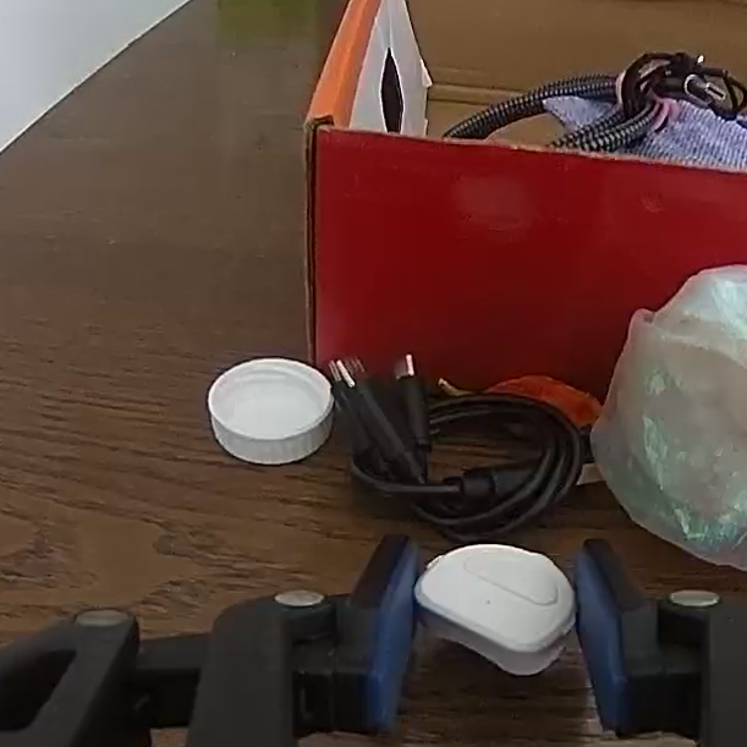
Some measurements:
direction to move the red cardboard box at <490, 259> to reach the white cap at <265, 407>, left or right: left
In this shot, the vertical image direction of the white cap at <265, 407> with respect to the red cardboard box at <490, 259> is down.
